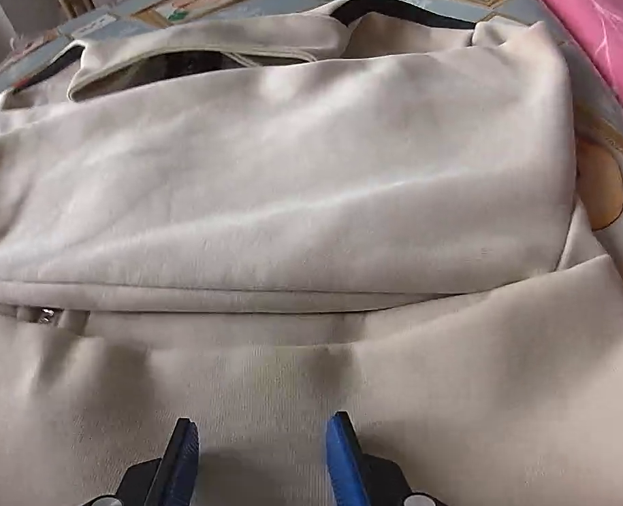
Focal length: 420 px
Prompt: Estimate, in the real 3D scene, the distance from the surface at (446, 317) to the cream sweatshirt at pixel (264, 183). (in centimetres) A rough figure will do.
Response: 9cm.

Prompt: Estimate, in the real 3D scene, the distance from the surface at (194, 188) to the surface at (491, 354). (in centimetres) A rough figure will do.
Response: 14cm.

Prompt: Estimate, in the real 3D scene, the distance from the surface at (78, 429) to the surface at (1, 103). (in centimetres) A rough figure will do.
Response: 34cm.

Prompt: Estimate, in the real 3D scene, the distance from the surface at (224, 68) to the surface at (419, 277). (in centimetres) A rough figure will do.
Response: 20cm.

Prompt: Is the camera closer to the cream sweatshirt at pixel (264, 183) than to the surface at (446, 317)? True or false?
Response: False.

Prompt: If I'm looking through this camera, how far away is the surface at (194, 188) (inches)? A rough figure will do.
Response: 7in.

